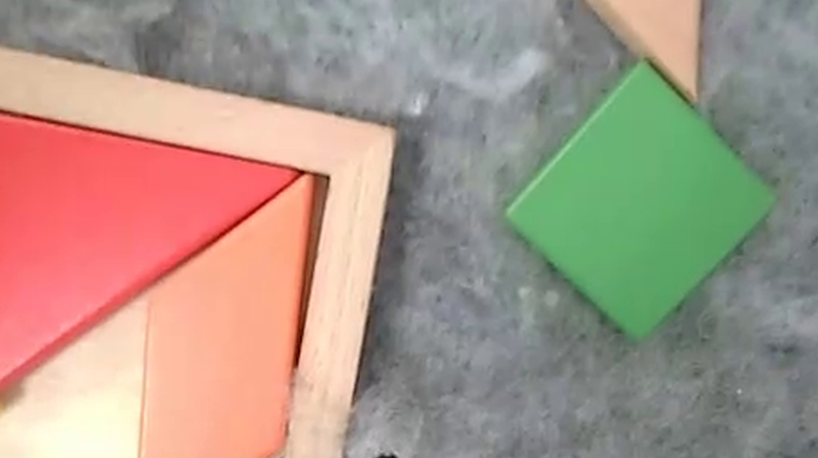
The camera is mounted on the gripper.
If you cut the photo in half but wanted to keep the green square, which half would you keep, left or right?
(A) right (B) left
Answer: (A)
Suppose a robot must pull the green square, not push it, so it lines up with the image centre. Which side of the green square should the gripper hold, left or right?
(A) right (B) left
Answer: (B)
